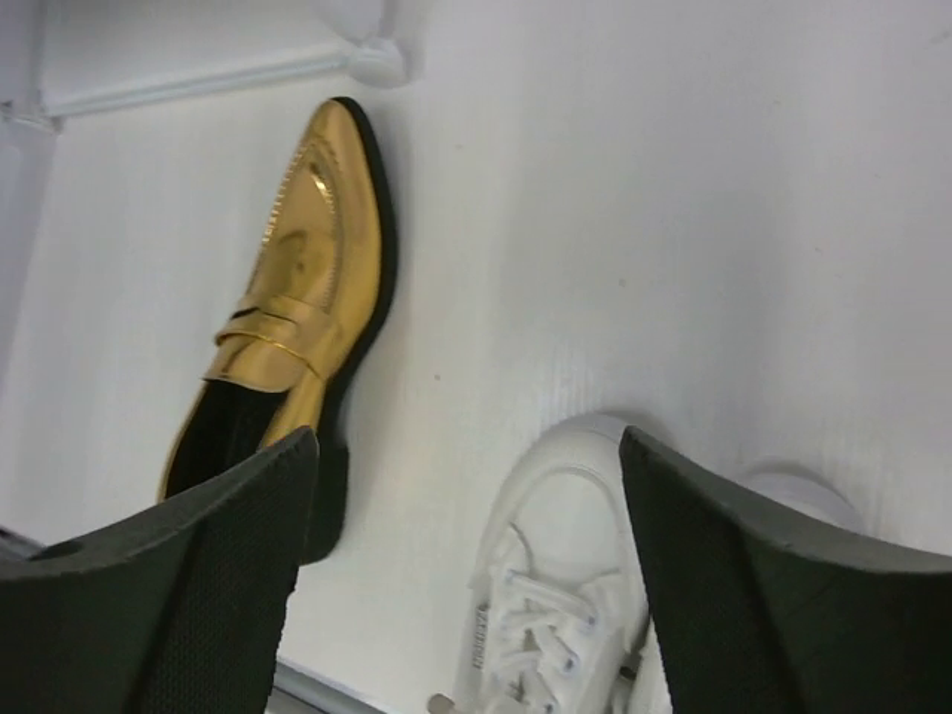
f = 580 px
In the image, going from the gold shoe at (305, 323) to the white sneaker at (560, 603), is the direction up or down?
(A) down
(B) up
A

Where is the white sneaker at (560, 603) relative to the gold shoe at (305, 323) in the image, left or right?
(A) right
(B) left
A

